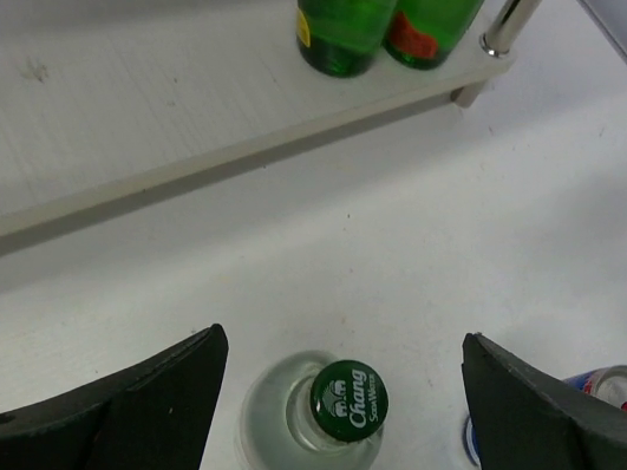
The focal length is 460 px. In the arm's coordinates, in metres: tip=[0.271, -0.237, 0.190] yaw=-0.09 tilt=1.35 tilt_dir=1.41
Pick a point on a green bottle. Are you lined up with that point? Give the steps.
Green bottle: at (340, 32)
Going straight down, the gripper lands at: (314, 374)
Offset right in the image ≈ 0.008 m
Offset up in the image ≈ 0.236 m
Image right, in the arm's axes = (cos(yaw), sin(yaw)) = (cos(-0.09), sin(-0.09)) = (0.996, -0.090)
Image up, in the arm's axes = (-sin(yaw), cos(yaw)) = (0.090, 0.996)
Move = offset right * image right + offset up * image up = 0.008 * (0.996, -0.090) + 0.236 * (0.090, 0.996) = (0.029, 0.234) m
Goal = tip + move = (0.271, -0.237) + (0.029, 0.234) = (0.300, -0.003) m
Length of the move = sqrt(0.029^2 + 0.234^2) = 0.236 m
Lined up (within 0.02 m)? 0.236 >= 0.02, so no
